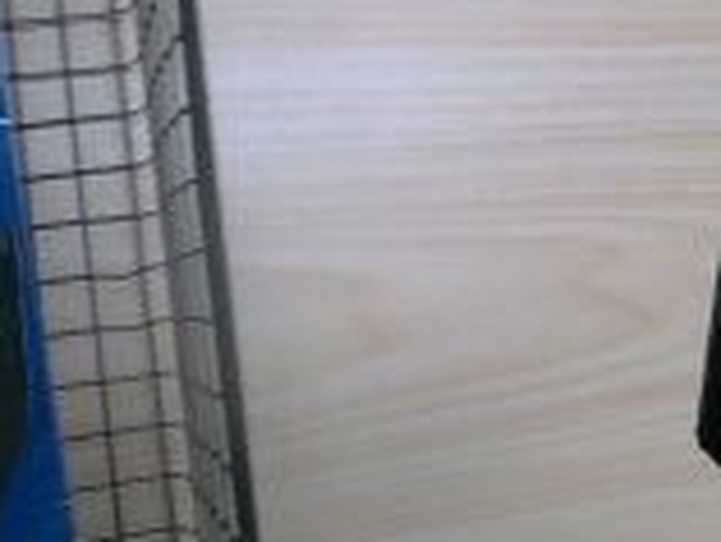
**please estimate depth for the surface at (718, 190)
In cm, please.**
about 30.3 centimetres

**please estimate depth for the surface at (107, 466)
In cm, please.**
about 24.5 centimetres

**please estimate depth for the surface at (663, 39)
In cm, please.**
about 29.7 centimetres

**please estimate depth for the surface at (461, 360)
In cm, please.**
about 27.4 centimetres

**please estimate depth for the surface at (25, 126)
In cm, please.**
about 23.9 centimetres

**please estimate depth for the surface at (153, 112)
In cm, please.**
about 22.9 centimetres

